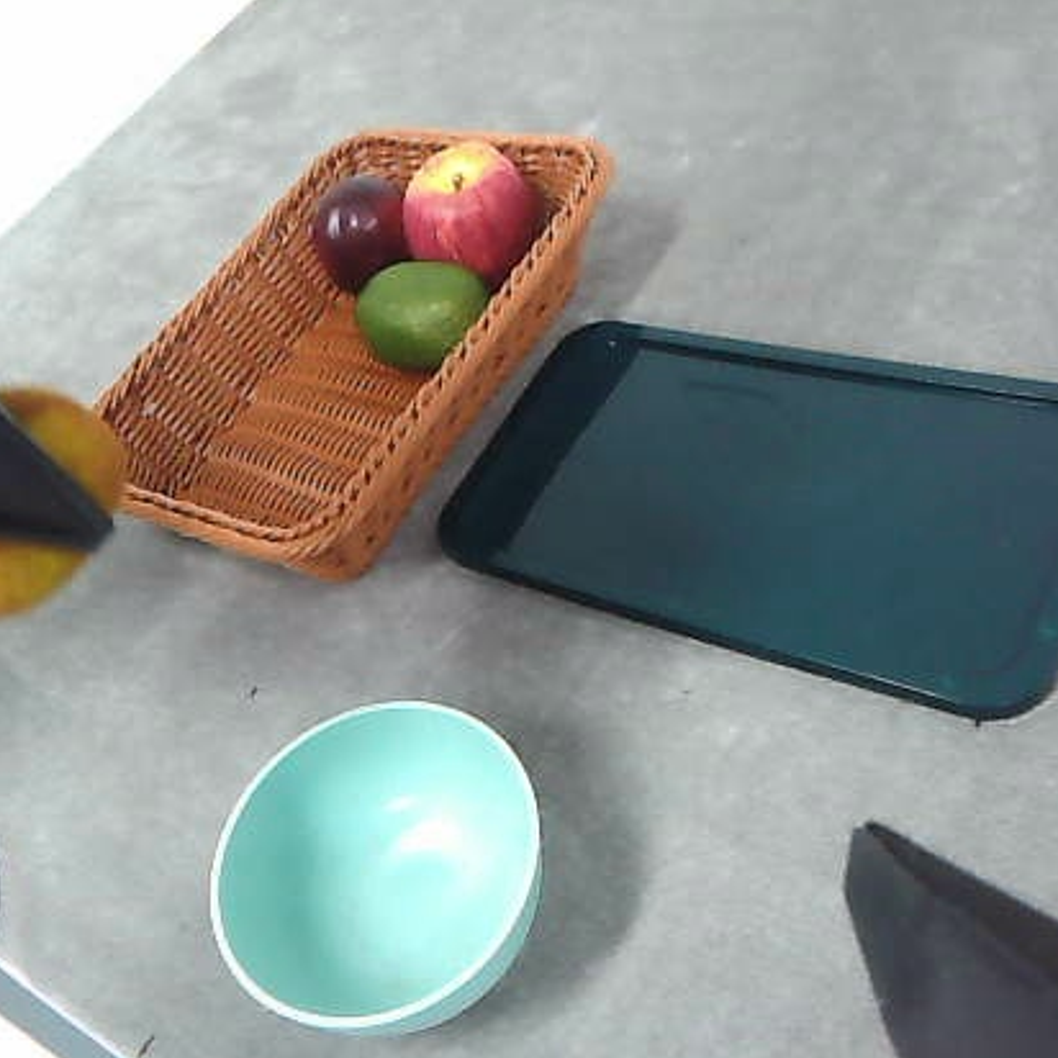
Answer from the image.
Set the gripper width for the red fruit at (471, 209): how wide is it (millimeters)? Format: JSON
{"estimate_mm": 71}
When you look at this photo, can you tell me which of the two, the red fruit at (471, 209) or the dark tray at (882, 525), is positioned farther away from the camera that took it? Format: JSON
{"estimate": "red fruit"}
Estimate depth: the bowl at (376, 869). Report lengths in millimeters. Format: JSON
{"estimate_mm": 449}
